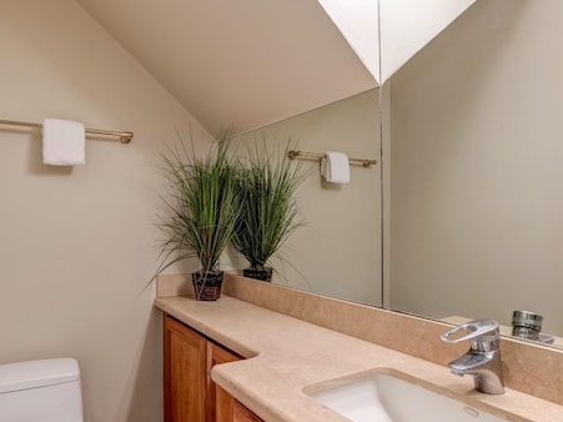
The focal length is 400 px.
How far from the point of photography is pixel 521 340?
99 centimetres

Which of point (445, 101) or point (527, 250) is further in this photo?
point (445, 101)

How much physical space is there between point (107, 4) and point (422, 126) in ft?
4.72

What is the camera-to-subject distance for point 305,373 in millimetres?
1014

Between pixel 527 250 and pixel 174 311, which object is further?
pixel 174 311

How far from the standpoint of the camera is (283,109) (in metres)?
1.78

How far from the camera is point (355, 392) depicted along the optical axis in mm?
1033

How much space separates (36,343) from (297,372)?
133 cm

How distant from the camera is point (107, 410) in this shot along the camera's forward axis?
1.83 metres

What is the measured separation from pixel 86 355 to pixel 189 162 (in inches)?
42.8

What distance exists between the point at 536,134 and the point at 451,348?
0.59 metres

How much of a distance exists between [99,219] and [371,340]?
4.40 feet

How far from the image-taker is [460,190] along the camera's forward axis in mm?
1255

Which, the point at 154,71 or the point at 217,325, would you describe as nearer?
the point at 217,325

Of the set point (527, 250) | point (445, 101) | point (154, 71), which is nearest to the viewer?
point (527, 250)

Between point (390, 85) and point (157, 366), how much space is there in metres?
1.70

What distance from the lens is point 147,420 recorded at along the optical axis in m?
1.94

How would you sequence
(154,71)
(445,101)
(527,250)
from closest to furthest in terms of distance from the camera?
(527,250) < (445,101) < (154,71)

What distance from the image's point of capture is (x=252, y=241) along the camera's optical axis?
6.44ft

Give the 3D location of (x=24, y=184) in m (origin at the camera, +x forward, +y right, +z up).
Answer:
(1.67, -1.14, 0.12)

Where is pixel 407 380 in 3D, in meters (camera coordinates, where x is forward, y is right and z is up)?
(1.03, 0.32, -0.43)

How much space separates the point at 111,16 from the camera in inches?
70.6

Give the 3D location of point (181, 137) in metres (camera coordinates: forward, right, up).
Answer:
(2.09, -0.54, 0.39)
